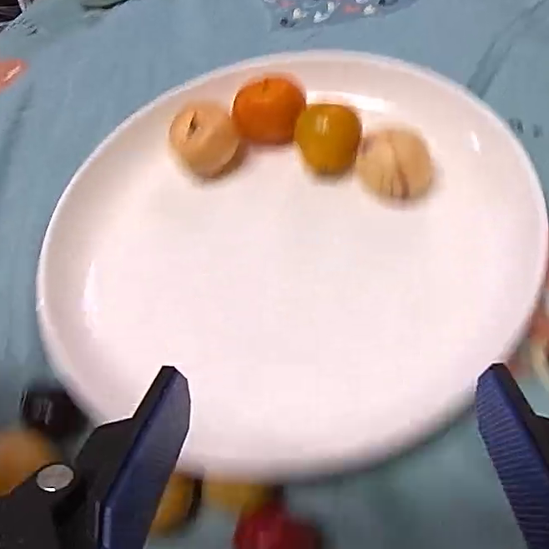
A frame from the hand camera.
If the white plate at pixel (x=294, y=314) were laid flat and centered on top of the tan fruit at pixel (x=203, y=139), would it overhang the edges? Yes
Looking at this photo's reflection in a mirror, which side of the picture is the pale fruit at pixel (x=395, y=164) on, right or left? Left
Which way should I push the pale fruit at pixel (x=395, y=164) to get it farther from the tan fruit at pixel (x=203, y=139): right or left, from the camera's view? Right
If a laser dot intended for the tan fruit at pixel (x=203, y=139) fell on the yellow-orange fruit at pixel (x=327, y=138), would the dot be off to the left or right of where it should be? Right
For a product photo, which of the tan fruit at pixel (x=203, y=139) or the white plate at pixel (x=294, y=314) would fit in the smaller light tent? The tan fruit
